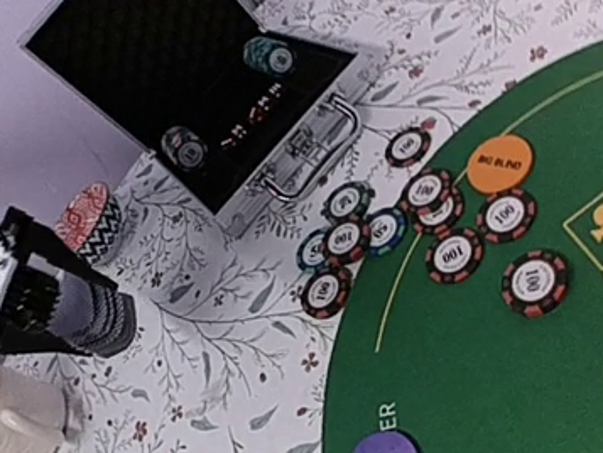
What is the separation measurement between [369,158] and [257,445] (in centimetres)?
24.4

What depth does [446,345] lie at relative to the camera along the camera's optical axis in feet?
1.08

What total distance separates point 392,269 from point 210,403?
17.6 centimetres

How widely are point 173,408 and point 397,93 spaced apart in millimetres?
332

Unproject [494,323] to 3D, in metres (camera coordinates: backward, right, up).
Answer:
(-0.320, 0.112, -0.056)

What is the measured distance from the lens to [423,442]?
0.30 meters

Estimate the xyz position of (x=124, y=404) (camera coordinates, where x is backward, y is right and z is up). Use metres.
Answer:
(-0.491, -0.162, -0.161)

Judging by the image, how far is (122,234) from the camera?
2.206 feet

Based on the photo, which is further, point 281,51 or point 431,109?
point 281,51

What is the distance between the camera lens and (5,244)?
34.8cm

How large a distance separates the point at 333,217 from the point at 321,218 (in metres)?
0.02

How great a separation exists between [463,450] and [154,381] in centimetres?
29.3

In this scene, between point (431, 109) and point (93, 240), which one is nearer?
point (431, 109)

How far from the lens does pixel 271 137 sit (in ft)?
1.83

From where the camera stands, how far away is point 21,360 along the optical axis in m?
0.68

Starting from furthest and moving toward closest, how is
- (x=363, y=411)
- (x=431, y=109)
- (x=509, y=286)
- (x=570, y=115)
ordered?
(x=431, y=109), (x=570, y=115), (x=363, y=411), (x=509, y=286)

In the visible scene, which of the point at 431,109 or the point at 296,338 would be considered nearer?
the point at 296,338

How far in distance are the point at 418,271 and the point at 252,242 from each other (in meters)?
0.18

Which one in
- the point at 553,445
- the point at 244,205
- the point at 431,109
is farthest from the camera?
the point at 244,205

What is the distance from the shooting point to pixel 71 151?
76.9 centimetres

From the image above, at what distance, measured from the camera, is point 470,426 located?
0.29 m

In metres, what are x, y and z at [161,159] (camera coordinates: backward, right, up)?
(-0.634, -0.158, 0.075)

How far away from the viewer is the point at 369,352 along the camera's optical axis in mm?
363
